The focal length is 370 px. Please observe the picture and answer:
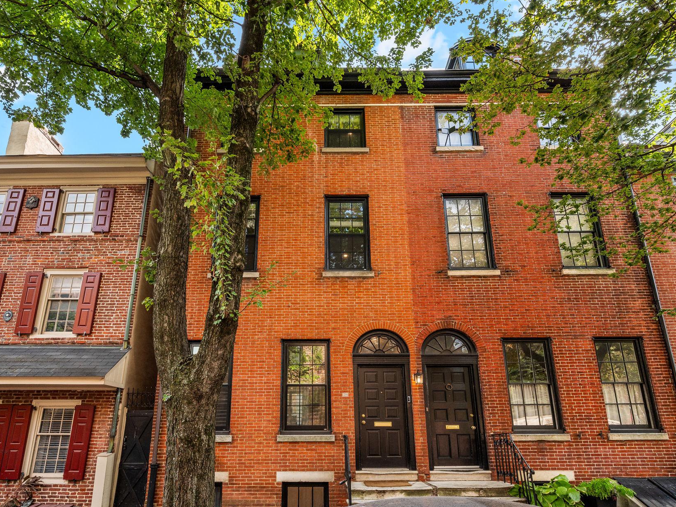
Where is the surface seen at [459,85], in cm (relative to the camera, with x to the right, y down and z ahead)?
(330, -461, 1044)

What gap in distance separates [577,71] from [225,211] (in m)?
7.56

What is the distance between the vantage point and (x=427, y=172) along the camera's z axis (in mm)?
9860

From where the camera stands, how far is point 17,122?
35.8 ft

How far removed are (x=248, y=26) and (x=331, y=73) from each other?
2290 millimetres

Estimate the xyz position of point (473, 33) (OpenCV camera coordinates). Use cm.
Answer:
(278, -456, 794)

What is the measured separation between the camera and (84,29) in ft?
23.8

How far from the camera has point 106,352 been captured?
830cm

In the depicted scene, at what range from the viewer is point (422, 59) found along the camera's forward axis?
26.0 ft

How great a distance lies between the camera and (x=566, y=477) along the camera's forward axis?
763cm

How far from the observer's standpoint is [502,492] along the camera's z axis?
23.6 feet

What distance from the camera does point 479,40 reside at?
796 cm

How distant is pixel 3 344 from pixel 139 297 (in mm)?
3384

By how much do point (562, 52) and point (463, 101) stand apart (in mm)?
2982

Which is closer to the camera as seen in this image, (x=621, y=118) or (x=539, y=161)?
(x=621, y=118)

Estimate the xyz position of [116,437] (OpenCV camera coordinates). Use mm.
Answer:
(-5038, 4175, 7974)

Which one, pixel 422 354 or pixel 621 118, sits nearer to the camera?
pixel 621 118

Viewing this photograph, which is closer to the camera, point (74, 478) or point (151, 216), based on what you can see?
point (74, 478)

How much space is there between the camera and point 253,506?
24.3ft

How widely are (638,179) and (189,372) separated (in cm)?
886

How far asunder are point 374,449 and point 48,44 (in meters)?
10.7
